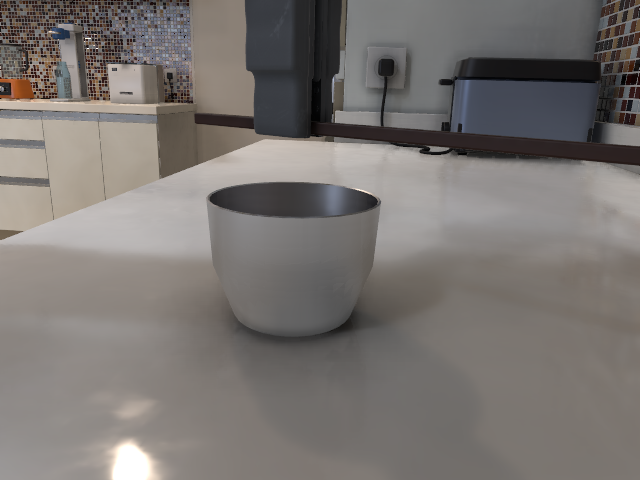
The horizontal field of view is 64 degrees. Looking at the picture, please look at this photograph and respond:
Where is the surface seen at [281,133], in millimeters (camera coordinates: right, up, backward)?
(-18, 49, -238)

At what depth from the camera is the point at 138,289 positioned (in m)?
0.298

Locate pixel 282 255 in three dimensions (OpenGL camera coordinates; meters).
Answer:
(-0.016, -0.007, -0.221)

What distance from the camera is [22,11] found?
337.9 cm

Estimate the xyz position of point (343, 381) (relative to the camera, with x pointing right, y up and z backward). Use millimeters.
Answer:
(10, -58, -210)

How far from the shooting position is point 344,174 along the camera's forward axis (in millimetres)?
726

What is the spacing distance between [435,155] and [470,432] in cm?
84.3

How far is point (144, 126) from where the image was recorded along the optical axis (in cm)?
285.2

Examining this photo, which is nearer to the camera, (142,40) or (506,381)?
(506,381)

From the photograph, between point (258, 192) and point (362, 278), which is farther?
point (258, 192)

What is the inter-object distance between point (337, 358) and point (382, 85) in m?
0.977

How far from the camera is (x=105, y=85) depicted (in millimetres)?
3442

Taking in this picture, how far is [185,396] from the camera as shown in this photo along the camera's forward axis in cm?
19.7

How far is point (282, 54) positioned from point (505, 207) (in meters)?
0.387

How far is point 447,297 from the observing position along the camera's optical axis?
30.0 cm

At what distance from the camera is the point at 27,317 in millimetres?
259

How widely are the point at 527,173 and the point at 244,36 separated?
2840mm

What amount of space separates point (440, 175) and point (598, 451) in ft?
1.958

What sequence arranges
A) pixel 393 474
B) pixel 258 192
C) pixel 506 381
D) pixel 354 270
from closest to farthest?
pixel 393 474, pixel 506 381, pixel 354 270, pixel 258 192

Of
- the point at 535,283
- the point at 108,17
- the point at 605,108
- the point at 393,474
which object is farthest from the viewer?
the point at 108,17

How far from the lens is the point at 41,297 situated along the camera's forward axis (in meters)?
0.283

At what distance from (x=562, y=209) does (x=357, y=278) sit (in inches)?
15.25

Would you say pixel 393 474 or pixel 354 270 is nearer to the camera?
pixel 393 474
